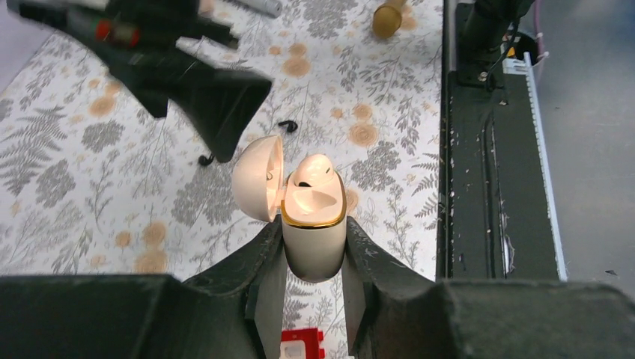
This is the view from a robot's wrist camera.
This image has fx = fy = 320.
Does point 136,230 sit beyond the 0.8 m mark from the camera? Return a boolean.
False
So how far away from us is point 268,207 in this picture? Answer in a sentence.
The estimated depth of point 268,207 from the camera is 0.103 m.
How much distance separates the camera from point 505,247? Answer in a sentence.
Point 505,247 sits 0.381 m from the camera.
Find the real distance, not the image one, between point 192,28 and point 591,187. Answer in a sentence.
From point 192,28 to point 591,187 it is 0.495 m.
From the camera, how far is point 192,28? Answer in a sentence.
From the viewpoint of this photo, point 192,28 is 0.194 m away.
Camera distance of point 591,187? Answer in a sentence.
Point 591,187 appears at a camera distance of 0.415 m.
